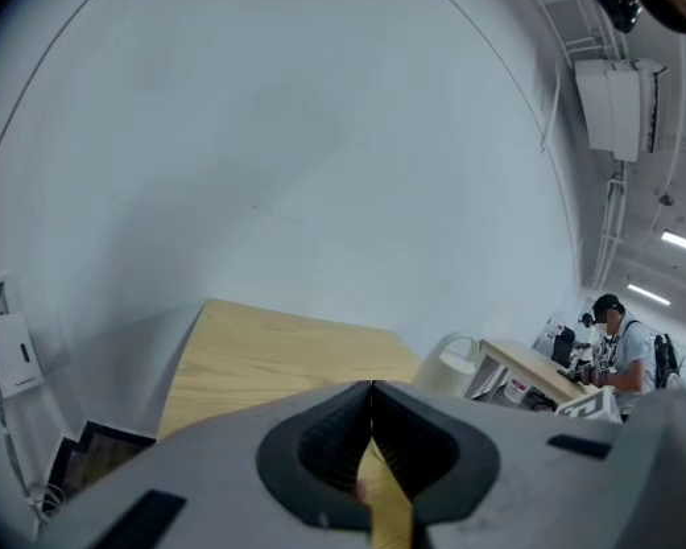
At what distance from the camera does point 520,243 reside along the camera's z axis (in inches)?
35.81

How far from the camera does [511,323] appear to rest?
121.0cm

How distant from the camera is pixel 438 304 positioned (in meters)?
0.761

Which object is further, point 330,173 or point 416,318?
point 416,318

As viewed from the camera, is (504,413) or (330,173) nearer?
(504,413)

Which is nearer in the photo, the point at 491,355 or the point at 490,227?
the point at 490,227

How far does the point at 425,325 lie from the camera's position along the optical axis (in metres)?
0.771

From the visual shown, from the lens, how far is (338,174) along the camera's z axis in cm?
47.6

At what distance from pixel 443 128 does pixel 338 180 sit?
42.1 centimetres

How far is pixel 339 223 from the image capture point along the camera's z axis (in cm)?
51.9

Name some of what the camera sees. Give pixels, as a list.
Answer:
- person (623,345)

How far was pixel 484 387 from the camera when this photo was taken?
1453mm

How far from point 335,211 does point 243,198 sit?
224mm

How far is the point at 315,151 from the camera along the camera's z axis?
1.439 feet

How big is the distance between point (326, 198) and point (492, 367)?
6.162 ft

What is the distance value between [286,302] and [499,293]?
1.155 m

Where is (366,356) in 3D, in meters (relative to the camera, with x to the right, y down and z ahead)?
(0.055, 0.206, 0.468)

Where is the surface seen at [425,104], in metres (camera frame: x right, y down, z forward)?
(0.240, -0.534, 0.478)
